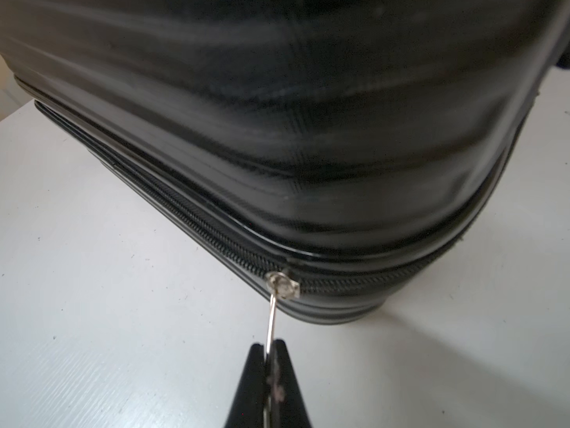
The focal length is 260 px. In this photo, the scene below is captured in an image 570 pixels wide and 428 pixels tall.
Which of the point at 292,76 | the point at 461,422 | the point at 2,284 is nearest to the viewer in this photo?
the point at 292,76

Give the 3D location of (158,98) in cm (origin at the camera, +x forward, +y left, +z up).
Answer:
(6.7, 3.4, 2.9)

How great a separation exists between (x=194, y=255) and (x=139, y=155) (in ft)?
0.412

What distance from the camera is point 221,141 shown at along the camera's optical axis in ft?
0.210

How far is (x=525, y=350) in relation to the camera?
0.167m

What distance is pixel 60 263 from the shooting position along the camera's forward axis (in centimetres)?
24.4

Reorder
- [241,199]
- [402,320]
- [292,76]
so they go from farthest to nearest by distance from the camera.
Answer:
1. [402,320]
2. [241,199]
3. [292,76]

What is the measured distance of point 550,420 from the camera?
0.493ft

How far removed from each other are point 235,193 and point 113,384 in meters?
0.193

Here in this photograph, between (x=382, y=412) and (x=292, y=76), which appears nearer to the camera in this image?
(x=292, y=76)

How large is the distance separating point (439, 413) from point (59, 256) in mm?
335

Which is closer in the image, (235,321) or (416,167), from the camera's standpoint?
(416,167)

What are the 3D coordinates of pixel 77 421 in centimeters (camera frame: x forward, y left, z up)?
(17.1, 14.4, -13.4)

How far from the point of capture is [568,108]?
0.856 feet

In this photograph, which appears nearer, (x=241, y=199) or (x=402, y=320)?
(x=241, y=199)

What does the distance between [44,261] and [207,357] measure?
20.9cm

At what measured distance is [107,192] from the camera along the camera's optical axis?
0.289 m

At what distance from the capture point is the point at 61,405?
17.7cm

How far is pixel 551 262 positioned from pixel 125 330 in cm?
30.7

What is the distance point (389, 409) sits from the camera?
6.25 inches

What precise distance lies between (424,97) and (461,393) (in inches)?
6.77

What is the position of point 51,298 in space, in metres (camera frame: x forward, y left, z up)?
(0.225, 0.217, -0.073)

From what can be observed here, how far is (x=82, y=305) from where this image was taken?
0.711 ft
